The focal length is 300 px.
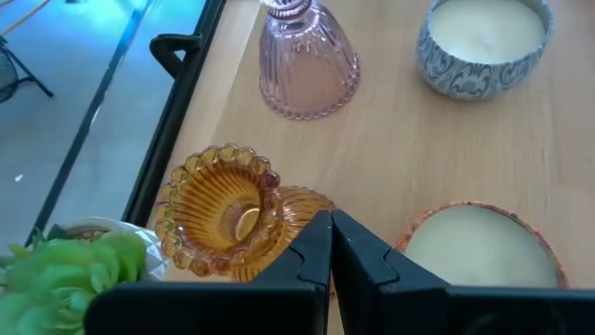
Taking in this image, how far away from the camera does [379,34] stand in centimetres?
20.8

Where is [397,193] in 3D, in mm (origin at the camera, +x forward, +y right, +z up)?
(165, 53, -12)

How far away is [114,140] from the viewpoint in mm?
1522

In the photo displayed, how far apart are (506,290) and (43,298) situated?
230mm

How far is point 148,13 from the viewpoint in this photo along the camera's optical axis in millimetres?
1887

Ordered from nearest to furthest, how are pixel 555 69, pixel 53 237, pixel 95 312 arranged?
pixel 95 312, pixel 53 237, pixel 555 69

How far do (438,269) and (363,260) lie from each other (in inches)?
2.73

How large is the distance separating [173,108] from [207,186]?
0.340 meters

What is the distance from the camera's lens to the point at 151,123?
1.519 metres

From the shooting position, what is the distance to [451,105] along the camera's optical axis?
178 millimetres

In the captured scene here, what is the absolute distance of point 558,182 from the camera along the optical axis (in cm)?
28.4

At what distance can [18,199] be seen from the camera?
4.879 feet

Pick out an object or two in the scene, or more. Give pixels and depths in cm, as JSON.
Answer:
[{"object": "blue-white wall", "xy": [483, 42], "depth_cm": 15.9}]

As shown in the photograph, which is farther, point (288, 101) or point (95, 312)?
point (288, 101)

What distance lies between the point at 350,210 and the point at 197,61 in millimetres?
354

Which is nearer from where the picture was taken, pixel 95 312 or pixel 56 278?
pixel 95 312

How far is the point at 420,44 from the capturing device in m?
0.167

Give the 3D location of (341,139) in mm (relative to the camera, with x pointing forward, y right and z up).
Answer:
(184, 25, 19)
